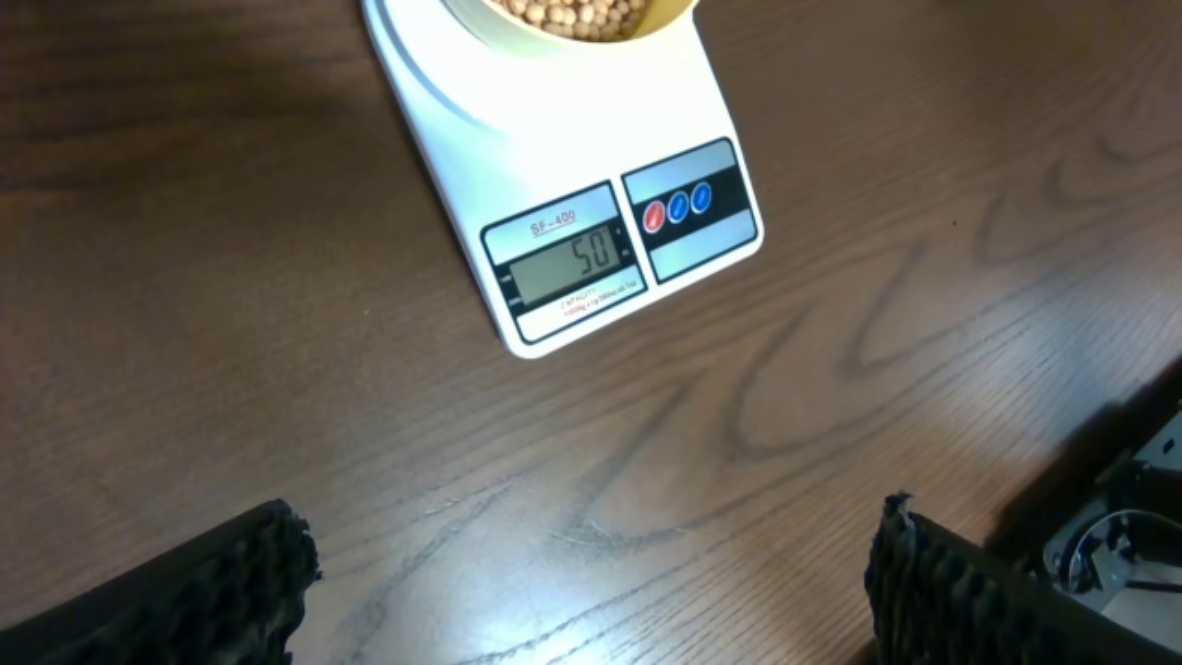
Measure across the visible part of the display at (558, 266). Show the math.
Physical size ~ 5.0 cm
Opposite edges: (517, 284), (614, 243)
Apparent size = sqrt((614 - 517)**2 + (284 - 243)**2) = 105 px
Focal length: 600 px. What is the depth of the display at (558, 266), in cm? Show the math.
Depth = focal length * physical size / apparent size = 600 * 5.0 / 105 = 28.6 cm
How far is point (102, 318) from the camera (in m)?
0.221
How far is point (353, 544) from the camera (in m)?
0.249
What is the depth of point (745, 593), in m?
0.321
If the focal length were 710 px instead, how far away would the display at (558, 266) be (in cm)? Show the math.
Depth = focal length * physical size / apparent size = 710 * 5.0 / 105 = 33.8 cm
